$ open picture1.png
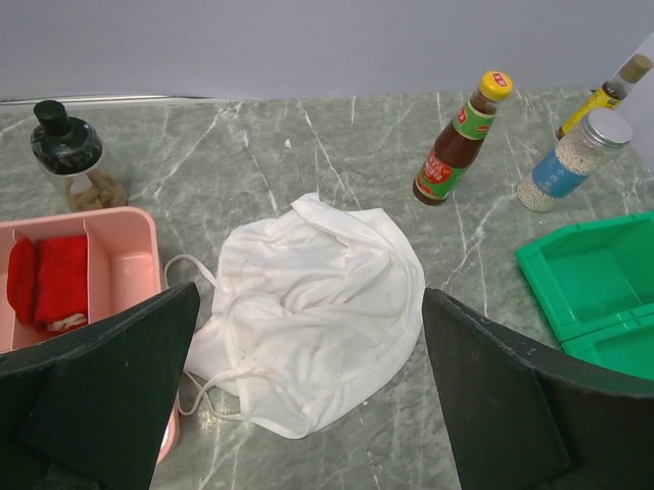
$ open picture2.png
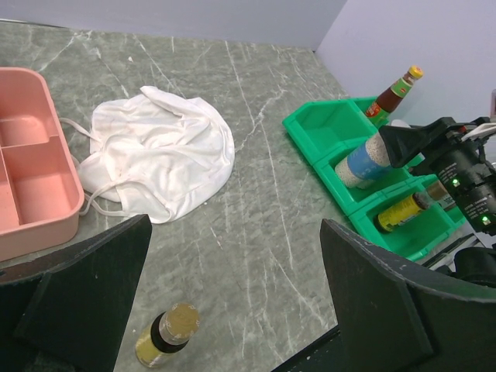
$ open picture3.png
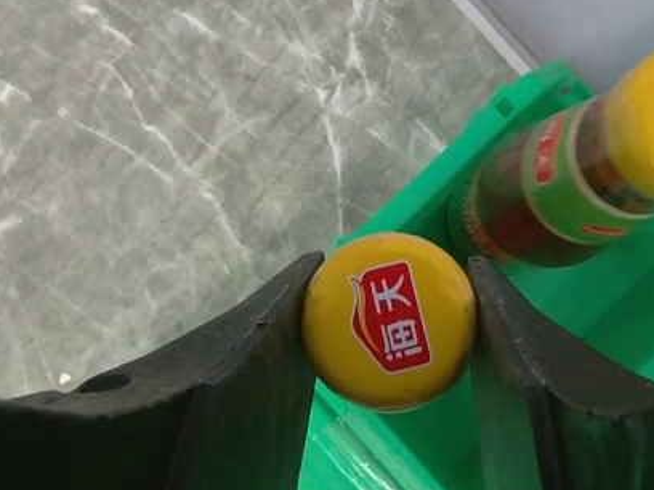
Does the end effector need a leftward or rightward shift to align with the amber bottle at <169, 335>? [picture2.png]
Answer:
left
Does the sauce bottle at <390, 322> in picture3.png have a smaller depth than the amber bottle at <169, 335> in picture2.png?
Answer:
yes
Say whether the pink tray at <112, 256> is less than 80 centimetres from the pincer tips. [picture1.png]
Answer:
yes
